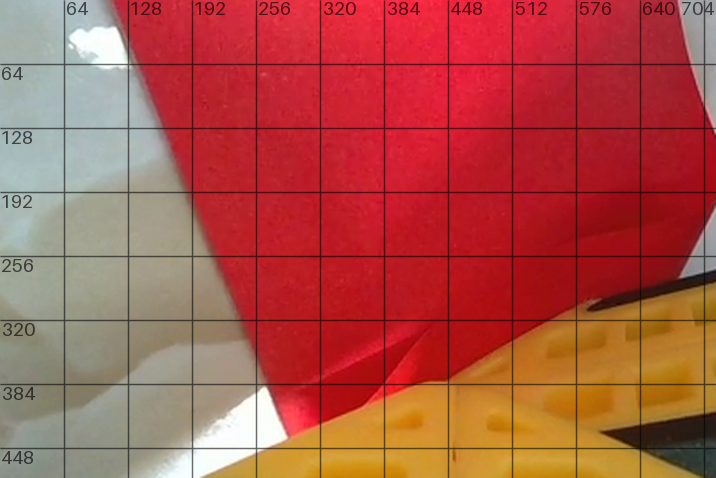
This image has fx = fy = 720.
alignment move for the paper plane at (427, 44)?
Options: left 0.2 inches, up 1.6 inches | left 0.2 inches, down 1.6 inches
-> left 0.2 inches, up 1.6 inches
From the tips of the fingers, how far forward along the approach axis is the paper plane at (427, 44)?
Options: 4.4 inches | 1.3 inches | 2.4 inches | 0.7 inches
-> 1.3 inches
